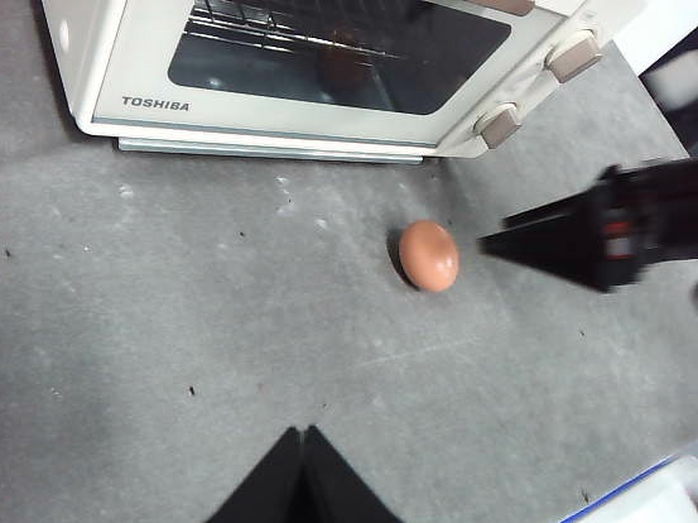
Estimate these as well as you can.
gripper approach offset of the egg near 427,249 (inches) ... 13
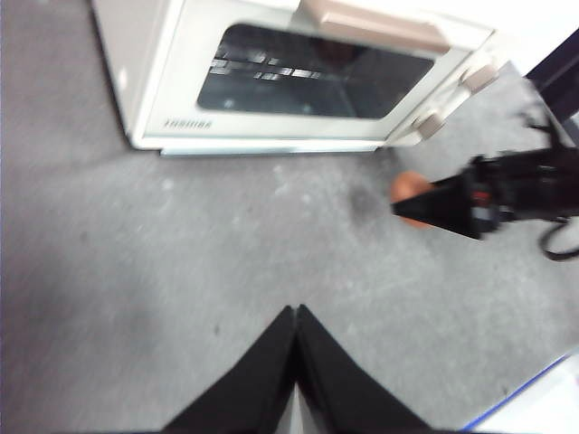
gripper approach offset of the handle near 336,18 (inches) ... 7
